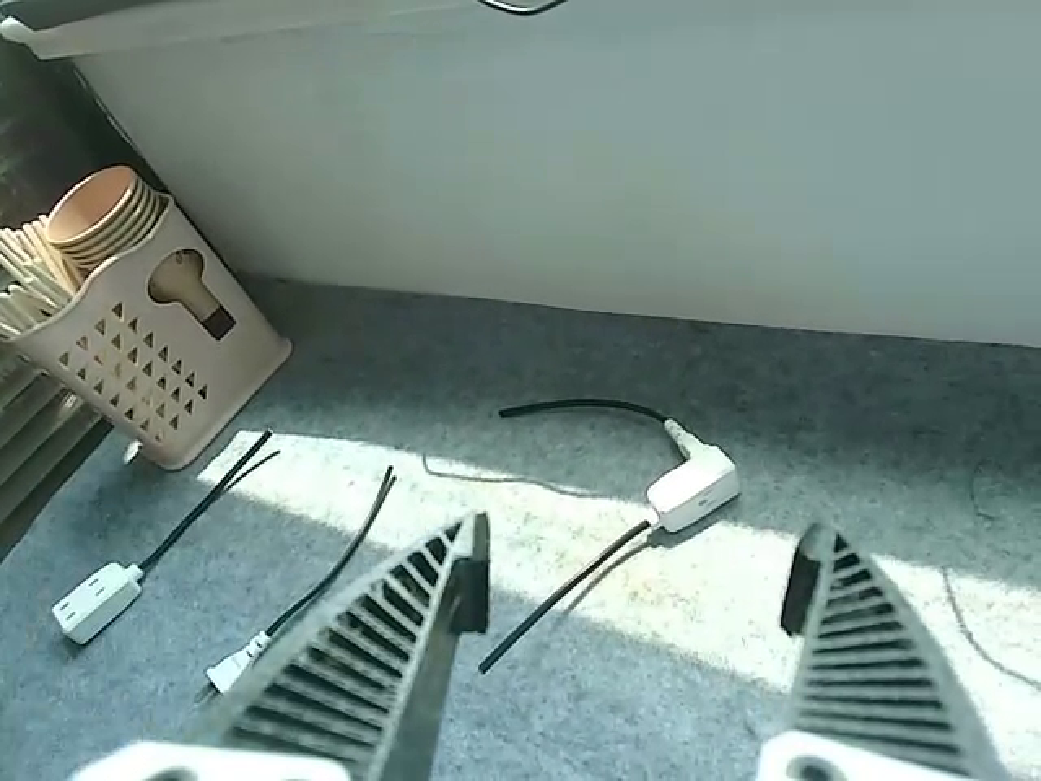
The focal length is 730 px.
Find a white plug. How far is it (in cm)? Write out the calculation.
Position in the image: (91, 606)
Opposite edges: (85, 581), (114, 616)
Size in the image = √((114 - 85)² + (616 - 581)²) = 45 px
Physical size ≈ 3.2 cm
Distance from the camera = focal length × physical size / size in the image = 730 × 3.2 / 45 = 51.9 cm
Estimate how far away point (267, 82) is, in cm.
48.3
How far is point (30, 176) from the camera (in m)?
0.55
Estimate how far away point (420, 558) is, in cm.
11.7
